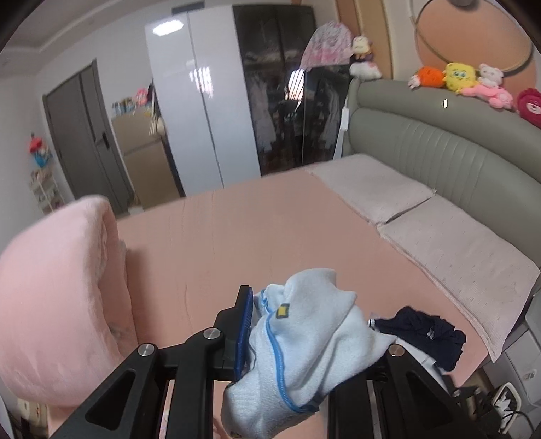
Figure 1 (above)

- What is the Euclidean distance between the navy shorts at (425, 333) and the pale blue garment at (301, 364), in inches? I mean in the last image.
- Approx. 23 in
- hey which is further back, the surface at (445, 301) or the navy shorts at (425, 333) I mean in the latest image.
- The surface at (445, 301)
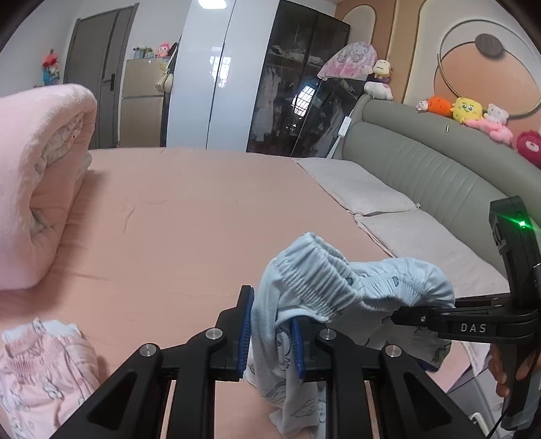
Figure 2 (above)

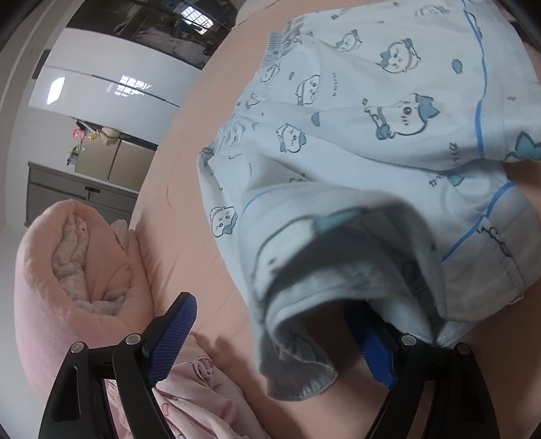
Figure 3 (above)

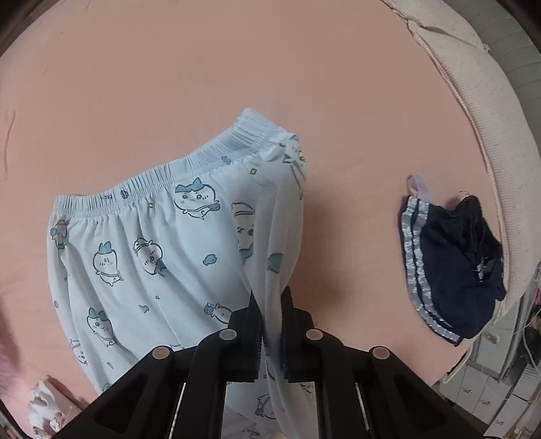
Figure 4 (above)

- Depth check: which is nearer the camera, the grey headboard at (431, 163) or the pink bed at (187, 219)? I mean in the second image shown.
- The pink bed
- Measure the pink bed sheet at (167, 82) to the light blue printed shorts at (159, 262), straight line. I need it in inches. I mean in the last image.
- Approx. 5 in
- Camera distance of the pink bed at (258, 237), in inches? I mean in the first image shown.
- Approx. 34 in
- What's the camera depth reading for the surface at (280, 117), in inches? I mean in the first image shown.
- Approx. 75 in
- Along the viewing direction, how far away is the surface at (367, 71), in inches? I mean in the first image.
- Approx. 43 in
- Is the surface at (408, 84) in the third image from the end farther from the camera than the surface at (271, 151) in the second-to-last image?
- Yes
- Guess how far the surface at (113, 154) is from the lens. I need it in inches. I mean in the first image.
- Approx. 74 in
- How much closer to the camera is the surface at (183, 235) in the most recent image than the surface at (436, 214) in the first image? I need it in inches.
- 23 in
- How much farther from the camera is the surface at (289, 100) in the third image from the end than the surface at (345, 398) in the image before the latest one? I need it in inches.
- 69 in
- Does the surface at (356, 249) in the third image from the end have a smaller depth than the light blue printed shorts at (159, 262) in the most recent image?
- No
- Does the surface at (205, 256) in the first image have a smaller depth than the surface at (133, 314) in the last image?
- No
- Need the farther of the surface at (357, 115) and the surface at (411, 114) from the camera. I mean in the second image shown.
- The surface at (357, 115)
